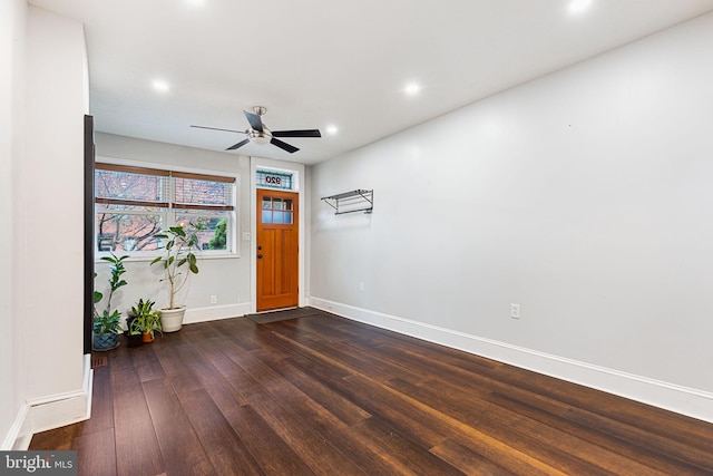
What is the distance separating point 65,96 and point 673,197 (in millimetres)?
4182

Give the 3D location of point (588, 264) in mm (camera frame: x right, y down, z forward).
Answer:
(1893, 218, 2637)

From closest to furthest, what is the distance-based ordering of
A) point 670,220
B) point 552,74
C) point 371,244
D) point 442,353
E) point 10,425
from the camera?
point 10,425
point 670,220
point 552,74
point 442,353
point 371,244

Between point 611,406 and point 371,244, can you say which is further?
point 371,244

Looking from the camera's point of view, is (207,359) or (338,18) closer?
(338,18)

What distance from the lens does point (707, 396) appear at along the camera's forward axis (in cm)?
210

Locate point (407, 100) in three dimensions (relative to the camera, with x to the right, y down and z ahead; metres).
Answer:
(0.53, -1.43, 3.38)

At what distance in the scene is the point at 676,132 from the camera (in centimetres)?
224

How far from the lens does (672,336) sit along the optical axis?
2244 mm

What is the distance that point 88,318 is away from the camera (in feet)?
7.45

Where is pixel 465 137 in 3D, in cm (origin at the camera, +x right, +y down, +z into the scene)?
(118, -109, 352)

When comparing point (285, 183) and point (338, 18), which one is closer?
point (338, 18)

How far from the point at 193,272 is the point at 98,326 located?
1.26m

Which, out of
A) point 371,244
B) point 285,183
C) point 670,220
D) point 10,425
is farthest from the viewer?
point 285,183

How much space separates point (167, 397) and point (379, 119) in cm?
344

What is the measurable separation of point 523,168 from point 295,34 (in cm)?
228

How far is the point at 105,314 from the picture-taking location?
12.1 ft

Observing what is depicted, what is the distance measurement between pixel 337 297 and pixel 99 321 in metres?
3.09

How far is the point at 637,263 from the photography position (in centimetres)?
240

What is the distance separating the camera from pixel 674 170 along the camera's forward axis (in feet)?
7.38

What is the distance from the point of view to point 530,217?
9.79ft

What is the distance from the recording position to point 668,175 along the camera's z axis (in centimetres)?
227

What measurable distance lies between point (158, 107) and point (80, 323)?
239 cm
